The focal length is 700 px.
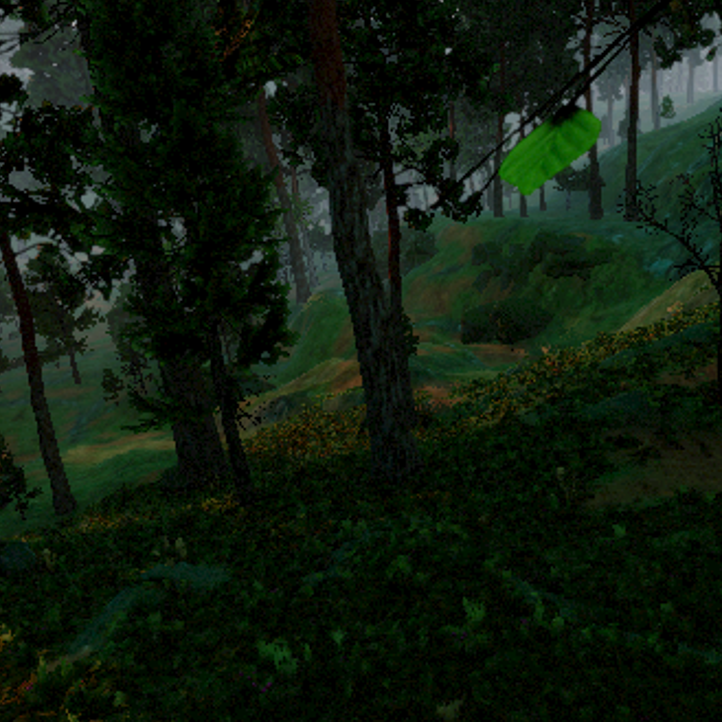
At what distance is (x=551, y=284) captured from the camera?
180ft

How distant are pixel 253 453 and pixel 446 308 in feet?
104

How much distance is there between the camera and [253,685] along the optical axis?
25.5 feet

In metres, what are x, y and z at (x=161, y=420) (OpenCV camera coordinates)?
(-4.76, 1.39, 17.89)

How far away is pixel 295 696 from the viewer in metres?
7.83

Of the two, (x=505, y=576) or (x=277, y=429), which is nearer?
(x=505, y=576)

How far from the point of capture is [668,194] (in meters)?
62.7

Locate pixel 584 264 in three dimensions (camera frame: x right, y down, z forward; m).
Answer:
(17.46, -7.54, 52.31)

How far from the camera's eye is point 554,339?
5130 centimetres

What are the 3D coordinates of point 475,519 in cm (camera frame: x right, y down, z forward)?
(229, 303, 1363)

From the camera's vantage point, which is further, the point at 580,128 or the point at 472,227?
the point at 472,227

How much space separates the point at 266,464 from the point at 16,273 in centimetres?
1486

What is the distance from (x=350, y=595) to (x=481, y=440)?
970cm

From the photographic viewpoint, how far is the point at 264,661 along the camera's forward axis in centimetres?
827

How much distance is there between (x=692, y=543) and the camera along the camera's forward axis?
1056cm

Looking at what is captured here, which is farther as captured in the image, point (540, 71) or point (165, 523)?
point (540, 71)

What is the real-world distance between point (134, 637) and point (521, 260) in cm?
5309

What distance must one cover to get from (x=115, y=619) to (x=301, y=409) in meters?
28.6

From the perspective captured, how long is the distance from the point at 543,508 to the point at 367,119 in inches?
622

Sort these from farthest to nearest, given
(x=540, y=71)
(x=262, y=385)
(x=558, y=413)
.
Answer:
(x=540, y=71)
(x=262, y=385)
(x=558, y=413)

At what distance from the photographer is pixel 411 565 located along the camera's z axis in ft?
31.5

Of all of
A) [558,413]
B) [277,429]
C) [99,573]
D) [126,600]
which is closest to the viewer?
[126,600]

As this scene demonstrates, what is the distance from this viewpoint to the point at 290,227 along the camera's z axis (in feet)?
264
